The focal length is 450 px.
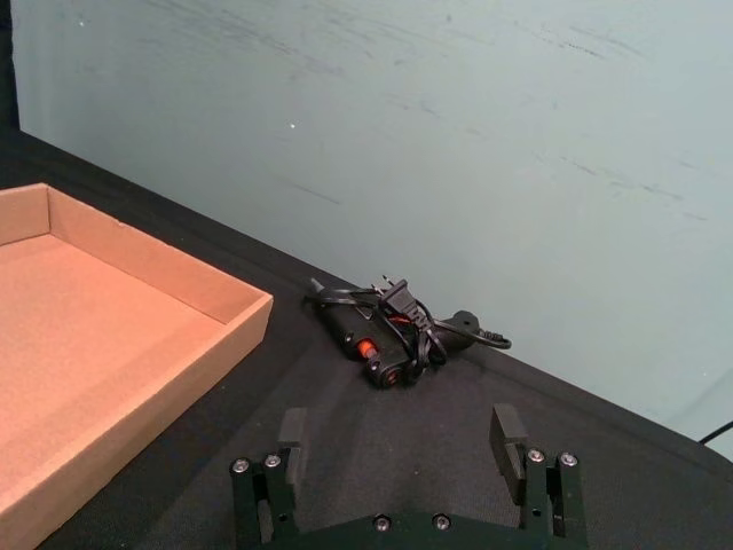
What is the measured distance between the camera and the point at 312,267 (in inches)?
17.14

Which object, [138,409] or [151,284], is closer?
[138,409]

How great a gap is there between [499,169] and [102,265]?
0.51 meters

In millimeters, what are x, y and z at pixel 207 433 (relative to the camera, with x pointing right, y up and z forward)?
(-86, -86, 245)

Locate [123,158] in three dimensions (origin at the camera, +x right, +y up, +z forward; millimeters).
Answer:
(-447, 216, 826)

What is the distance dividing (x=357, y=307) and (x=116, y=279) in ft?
0.59

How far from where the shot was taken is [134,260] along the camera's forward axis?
332 mm

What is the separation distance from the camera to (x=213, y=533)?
20.2cm

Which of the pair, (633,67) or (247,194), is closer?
(633,67)

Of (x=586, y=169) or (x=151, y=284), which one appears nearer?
(x=151, y=284)

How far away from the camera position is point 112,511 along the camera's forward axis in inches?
7.73

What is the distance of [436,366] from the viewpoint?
36.2cm

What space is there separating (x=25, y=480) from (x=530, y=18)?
64.9cm

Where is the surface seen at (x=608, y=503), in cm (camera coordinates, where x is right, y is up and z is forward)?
(15.9, -14.9, 29.2)

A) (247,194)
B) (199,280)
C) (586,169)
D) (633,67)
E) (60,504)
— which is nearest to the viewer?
(60,504)

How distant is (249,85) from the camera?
0.70 meters

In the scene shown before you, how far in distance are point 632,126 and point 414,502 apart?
546mm

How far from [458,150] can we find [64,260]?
50.2cm

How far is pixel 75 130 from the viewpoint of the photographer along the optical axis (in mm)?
834

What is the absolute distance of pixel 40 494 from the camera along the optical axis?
162mm

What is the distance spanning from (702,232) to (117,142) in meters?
0.94

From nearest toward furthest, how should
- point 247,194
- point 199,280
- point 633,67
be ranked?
point 199,280
point 633,67
point 247,194

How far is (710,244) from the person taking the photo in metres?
0.59
